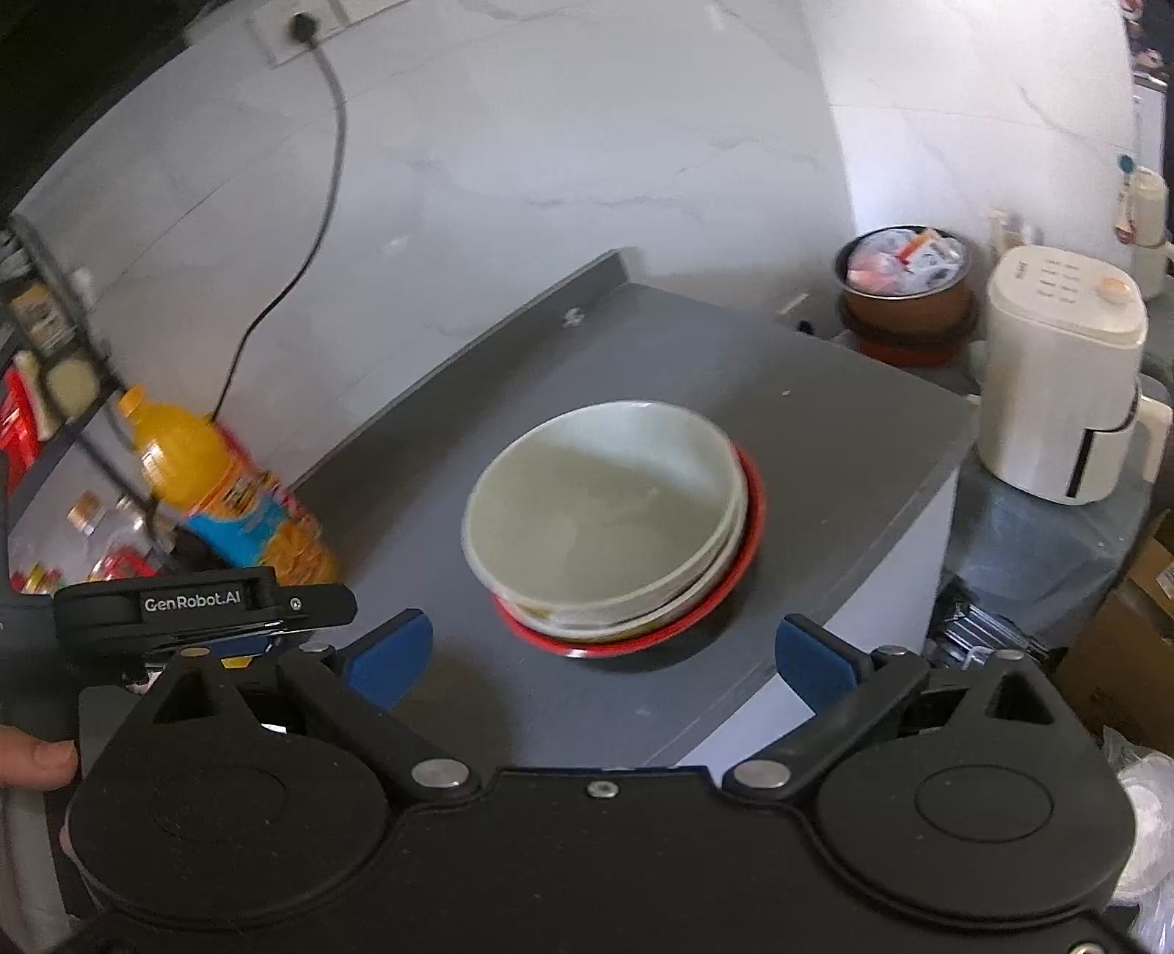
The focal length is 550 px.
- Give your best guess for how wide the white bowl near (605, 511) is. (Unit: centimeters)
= 14.4
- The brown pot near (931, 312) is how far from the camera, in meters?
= 0.656
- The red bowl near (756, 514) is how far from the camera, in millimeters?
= 272
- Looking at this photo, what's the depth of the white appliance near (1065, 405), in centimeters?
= 40.6
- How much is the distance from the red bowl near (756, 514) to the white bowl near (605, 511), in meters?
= 0.102
